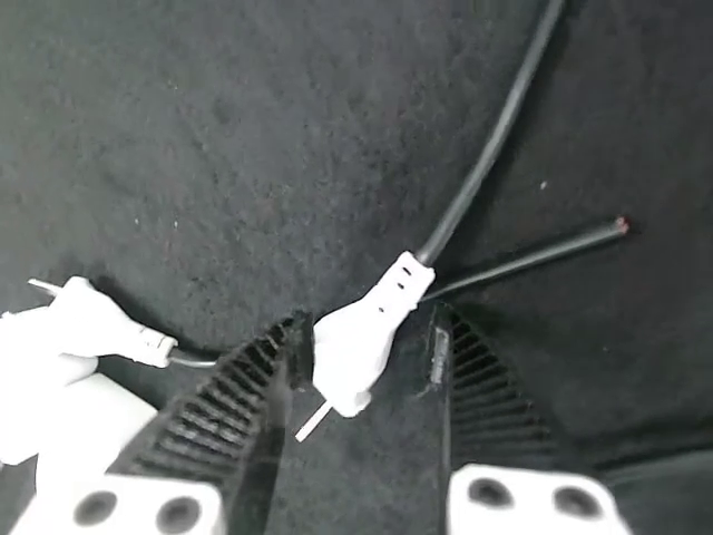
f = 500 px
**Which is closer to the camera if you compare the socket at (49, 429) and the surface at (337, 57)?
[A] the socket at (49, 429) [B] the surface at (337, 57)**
B

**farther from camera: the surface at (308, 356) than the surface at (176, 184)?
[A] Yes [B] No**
B

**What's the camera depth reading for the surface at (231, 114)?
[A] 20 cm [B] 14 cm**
B

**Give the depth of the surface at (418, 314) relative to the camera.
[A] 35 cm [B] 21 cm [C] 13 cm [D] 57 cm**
C

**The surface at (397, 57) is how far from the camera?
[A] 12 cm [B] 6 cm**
A

